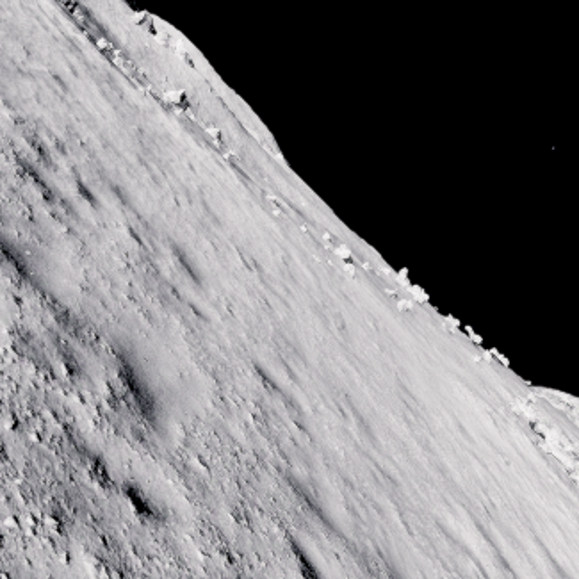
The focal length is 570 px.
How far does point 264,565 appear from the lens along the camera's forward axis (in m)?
4.75

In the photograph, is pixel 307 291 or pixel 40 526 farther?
pixel 307 291

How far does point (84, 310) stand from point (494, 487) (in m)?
11.3

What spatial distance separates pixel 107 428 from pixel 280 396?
3.86 metres

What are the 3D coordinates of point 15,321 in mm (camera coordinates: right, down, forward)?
(-2260, 278, 4580)

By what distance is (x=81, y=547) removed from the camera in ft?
11.0

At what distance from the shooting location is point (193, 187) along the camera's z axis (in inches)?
542

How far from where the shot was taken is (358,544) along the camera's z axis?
21.4 feet

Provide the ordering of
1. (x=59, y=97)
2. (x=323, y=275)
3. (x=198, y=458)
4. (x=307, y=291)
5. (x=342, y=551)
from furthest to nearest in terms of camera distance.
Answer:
(x=323, y=275), (x=307, y=291), (x=59, y=97), (x=342, y=551), (x=198, y=458)

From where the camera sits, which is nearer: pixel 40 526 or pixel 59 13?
pixel 40 526

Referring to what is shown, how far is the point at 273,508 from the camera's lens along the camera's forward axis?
18.4 ft

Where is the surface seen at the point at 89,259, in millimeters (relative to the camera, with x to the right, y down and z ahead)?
(-2336, -328, 6597)

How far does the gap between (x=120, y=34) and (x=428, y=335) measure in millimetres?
70999

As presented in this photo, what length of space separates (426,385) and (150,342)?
1117cm

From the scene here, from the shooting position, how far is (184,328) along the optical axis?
7.25 metres

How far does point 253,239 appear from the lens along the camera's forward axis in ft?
46.9

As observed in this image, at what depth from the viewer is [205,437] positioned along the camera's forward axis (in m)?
5.61

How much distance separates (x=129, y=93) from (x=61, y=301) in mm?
13323

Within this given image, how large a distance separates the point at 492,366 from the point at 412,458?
1563 centimetres

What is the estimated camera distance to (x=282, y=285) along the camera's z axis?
13.0m

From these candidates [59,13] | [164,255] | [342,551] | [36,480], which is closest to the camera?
[36,480]

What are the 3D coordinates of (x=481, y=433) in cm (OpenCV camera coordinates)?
(544, 417, 1618)

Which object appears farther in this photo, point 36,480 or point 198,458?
point 198,458
